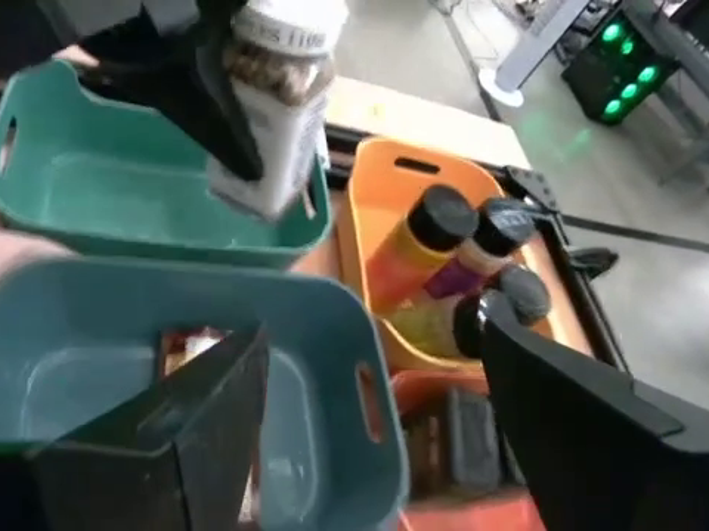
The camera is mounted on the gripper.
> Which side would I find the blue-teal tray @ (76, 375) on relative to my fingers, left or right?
left
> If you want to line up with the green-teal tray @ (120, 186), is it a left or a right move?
left
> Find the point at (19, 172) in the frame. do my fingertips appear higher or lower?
lower
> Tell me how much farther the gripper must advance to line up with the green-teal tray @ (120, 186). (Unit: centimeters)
28.0
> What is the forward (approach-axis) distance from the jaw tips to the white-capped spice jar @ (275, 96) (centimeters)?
11.6
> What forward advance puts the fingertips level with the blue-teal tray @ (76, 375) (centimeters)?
15.0
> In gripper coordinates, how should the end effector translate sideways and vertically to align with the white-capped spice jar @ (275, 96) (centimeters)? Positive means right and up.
(-3.1, 5.2)
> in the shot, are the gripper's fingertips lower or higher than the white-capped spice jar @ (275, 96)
lower
